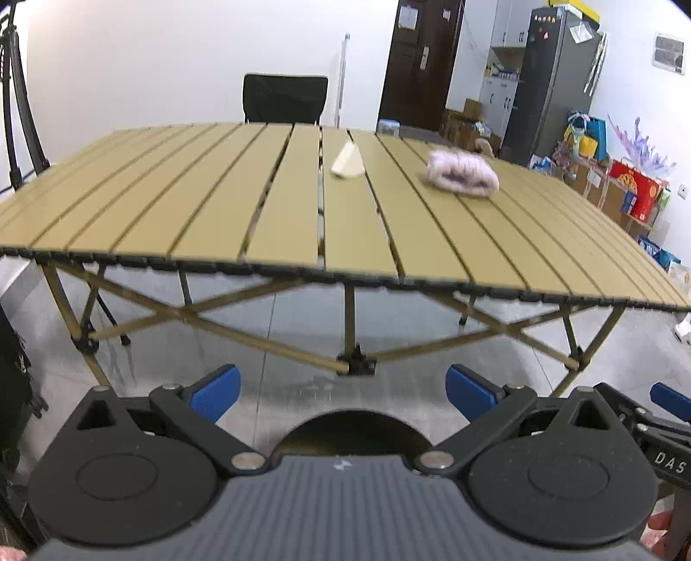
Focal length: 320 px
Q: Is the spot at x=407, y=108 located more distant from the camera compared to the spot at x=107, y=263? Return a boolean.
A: True
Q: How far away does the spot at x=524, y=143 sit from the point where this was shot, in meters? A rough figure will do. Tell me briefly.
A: The camera is 2.3 m from the spot at x=524, y=143.
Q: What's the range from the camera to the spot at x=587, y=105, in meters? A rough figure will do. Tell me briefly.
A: Depth: 1.9 m.
